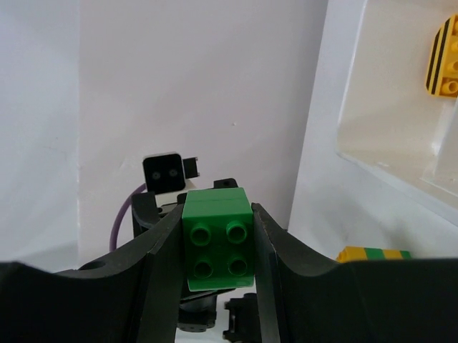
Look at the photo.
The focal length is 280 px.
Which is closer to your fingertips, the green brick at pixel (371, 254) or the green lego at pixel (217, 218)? The green lego is the closer one.
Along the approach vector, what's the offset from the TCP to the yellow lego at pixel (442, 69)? The yellow lego at pixel (442, 69): 4.8 in.
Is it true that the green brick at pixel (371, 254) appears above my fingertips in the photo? No.
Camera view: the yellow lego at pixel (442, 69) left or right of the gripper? Right, no doubt.
